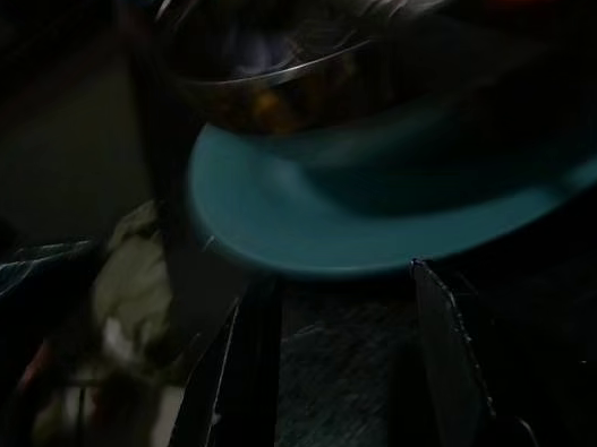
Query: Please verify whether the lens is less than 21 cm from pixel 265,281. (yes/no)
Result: yes
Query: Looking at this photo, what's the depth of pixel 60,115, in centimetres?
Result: 85.2 cm
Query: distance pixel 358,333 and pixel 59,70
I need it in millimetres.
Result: 951 mm
